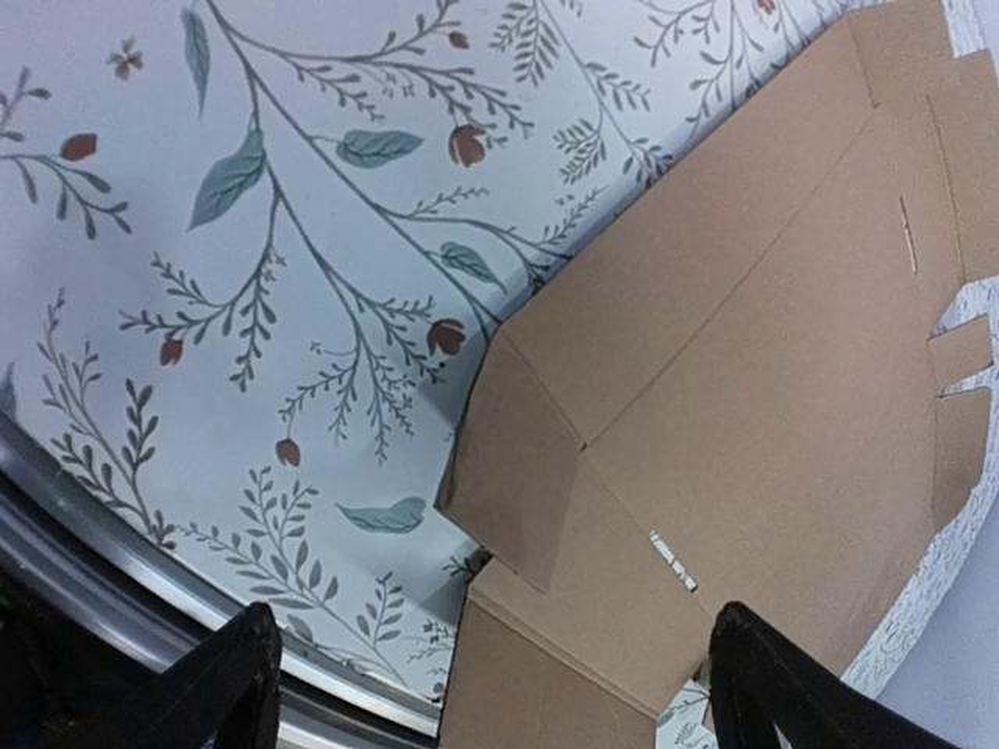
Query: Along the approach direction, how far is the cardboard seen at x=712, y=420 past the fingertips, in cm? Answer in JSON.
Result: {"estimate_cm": 12.1}
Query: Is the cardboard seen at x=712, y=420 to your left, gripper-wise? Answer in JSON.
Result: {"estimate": false}
